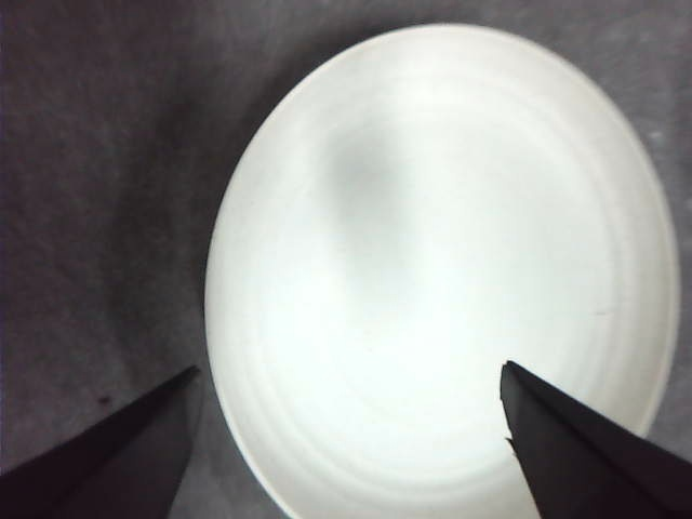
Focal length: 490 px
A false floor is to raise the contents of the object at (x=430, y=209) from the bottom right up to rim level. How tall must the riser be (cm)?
2.1
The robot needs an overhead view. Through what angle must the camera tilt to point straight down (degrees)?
19
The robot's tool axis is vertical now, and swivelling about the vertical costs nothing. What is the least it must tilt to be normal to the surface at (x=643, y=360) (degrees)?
40
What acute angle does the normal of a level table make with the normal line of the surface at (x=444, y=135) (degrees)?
4
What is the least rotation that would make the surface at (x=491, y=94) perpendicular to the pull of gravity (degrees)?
35
